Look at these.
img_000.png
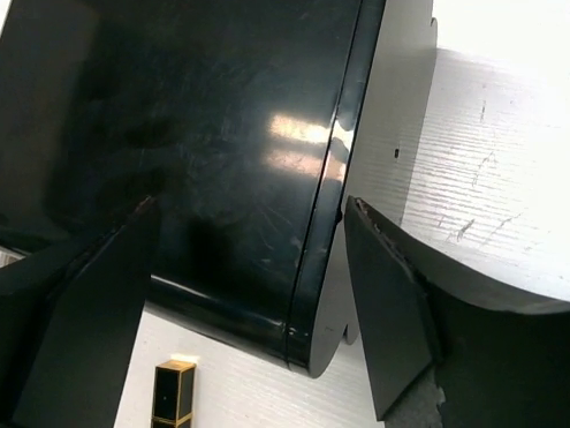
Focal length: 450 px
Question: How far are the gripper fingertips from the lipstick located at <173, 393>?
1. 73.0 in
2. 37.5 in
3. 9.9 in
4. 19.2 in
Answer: 3.

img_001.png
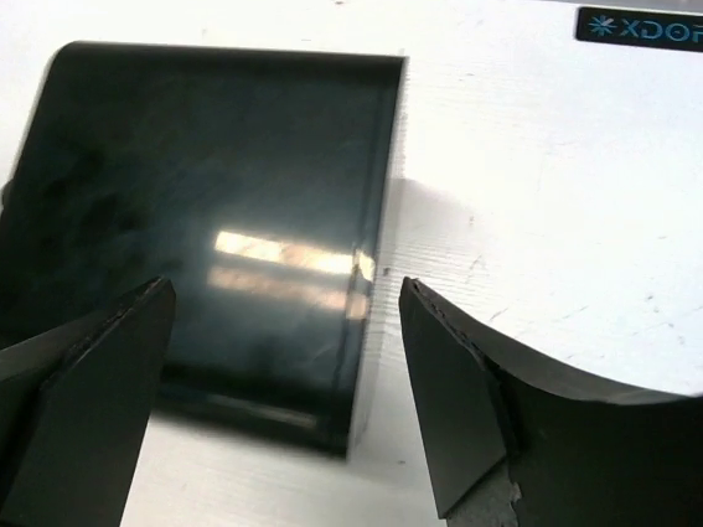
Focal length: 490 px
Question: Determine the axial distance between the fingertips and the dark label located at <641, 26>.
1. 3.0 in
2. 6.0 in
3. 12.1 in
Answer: 3.

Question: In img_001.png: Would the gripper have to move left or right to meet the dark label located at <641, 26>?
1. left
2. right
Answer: 2.

